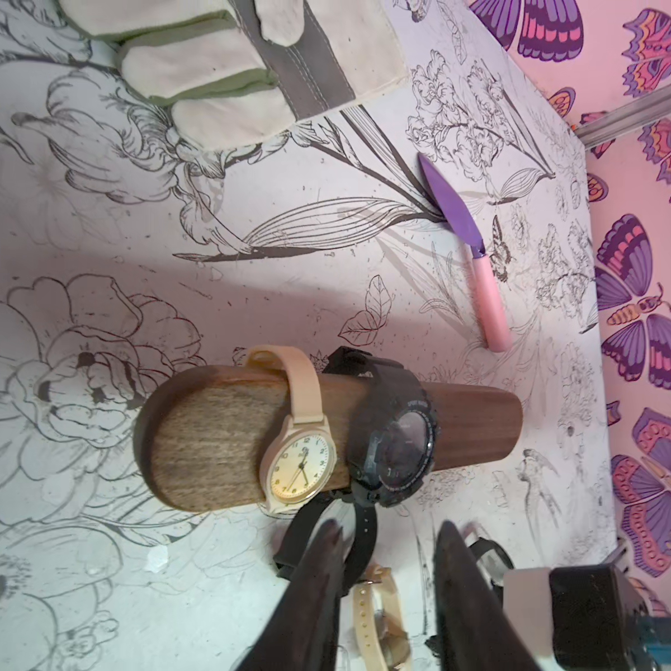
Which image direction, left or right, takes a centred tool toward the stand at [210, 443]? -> Left
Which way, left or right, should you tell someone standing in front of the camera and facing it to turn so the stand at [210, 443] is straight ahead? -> Right
